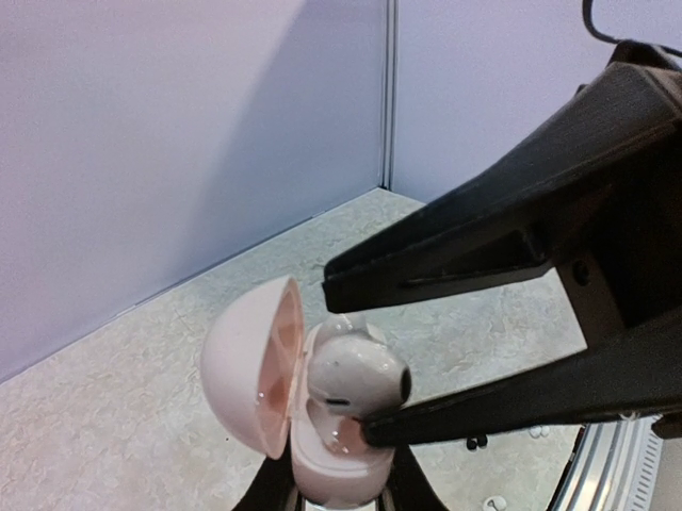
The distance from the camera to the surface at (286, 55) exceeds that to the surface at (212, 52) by 11.6 cm.
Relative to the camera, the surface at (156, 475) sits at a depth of 34.5 cm.
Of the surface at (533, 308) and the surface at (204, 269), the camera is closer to the surface at (533, 308).
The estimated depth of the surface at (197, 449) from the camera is 38.4 cm.
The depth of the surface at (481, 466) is 35.9 cm.
